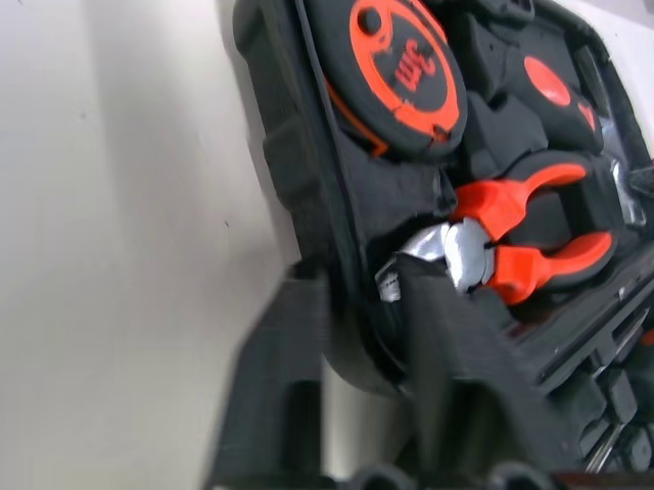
distance camera the spot at pixel (323, 31)
Somewhere near 0.101 m.
Where along the depth axis is the orange-faced tape measure, counting from the camera?
That's 0.117 m.
Nearer to camera: the spot at pixel (445, 195), or the spot at pixel (66, 355)?
The nearer one is the spot at pixel (66, 355).
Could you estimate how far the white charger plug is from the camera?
I can't find the white charger plug in this picture.
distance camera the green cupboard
There isn't a green cupboard in this view.
